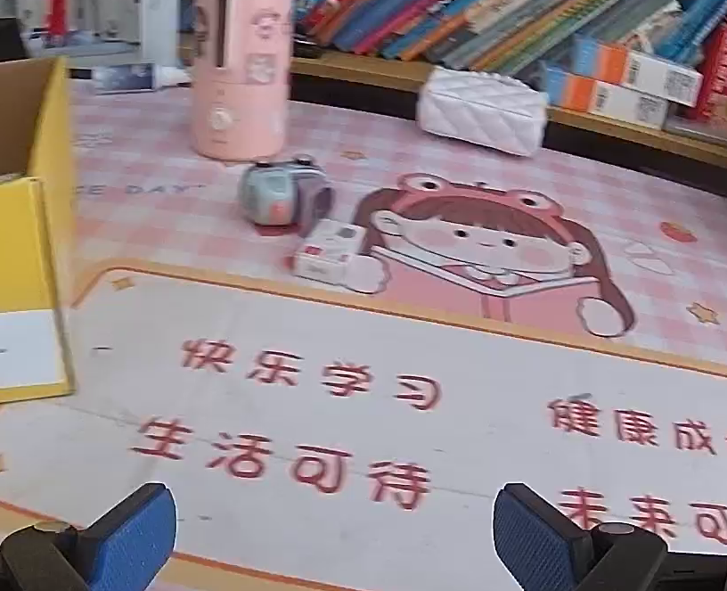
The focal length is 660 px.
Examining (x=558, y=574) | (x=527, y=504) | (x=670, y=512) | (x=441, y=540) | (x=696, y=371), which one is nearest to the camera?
(x=558, y=574)

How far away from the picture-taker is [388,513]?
273mm

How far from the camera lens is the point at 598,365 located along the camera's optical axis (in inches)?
14.98

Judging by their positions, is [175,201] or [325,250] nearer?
[325,250]

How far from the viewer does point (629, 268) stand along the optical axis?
487mm

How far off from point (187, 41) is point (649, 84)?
20.91 inches

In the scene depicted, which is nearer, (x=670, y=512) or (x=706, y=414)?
(x=670, y=512)

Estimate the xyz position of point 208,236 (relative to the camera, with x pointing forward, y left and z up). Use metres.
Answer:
(0.446, 0.105, 0.041)

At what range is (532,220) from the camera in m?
0.531

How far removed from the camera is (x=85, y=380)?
0.315m

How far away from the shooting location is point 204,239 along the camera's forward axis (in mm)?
442

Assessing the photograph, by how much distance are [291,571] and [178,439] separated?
3.40 inches

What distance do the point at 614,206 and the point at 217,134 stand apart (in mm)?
361

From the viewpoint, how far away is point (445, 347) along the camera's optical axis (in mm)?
377

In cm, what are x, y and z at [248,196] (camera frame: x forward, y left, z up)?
(45.1, 7.9, 6.9)

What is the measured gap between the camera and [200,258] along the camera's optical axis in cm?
42.4

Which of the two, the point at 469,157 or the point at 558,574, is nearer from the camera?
the point at 558,574

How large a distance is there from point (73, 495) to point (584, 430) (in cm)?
25.2

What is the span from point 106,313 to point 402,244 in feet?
0.685

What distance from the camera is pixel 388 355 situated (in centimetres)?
36.4

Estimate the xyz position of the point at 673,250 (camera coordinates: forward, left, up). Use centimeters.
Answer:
(52.8, -26.6, 4.1)

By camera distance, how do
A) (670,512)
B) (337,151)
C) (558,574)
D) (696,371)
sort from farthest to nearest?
(337,151) → (696,371) → (670,512) → (558,574)

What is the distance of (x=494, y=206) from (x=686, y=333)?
0.195 metres
